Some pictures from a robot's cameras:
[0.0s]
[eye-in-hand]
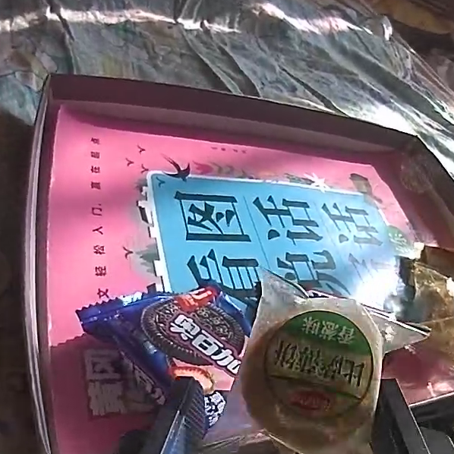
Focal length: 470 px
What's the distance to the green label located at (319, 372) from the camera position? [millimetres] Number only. 108
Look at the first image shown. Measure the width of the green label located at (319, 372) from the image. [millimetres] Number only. 26
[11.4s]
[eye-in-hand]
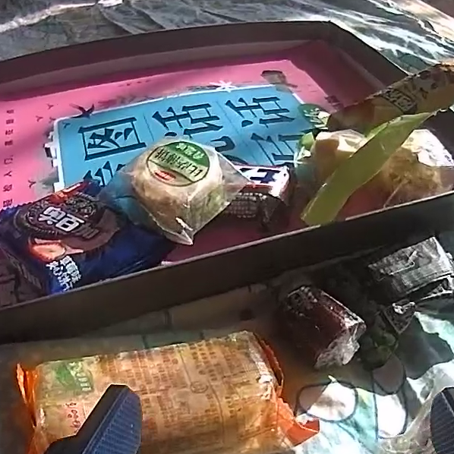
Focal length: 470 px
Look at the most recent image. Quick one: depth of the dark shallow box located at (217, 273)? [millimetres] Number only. 182
